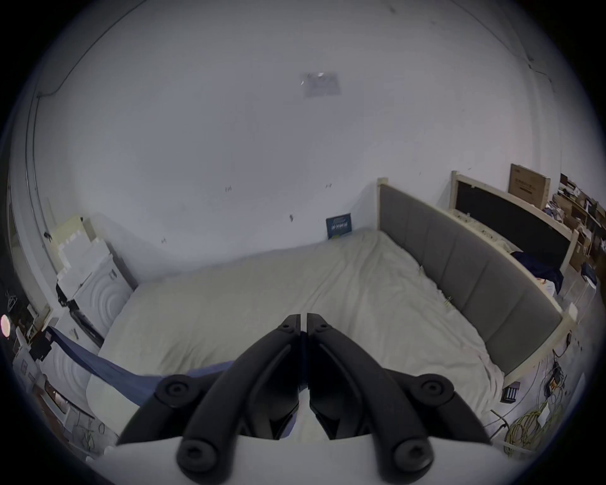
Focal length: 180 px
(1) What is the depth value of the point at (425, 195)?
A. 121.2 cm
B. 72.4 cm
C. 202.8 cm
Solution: A
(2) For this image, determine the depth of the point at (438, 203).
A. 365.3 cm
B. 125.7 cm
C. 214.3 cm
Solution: B
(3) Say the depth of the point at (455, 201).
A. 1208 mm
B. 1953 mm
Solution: A
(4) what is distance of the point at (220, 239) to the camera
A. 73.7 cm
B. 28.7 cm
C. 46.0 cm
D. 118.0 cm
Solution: D
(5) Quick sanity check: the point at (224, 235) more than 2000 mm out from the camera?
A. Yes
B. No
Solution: B
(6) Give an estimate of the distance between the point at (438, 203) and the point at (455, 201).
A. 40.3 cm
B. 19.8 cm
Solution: B
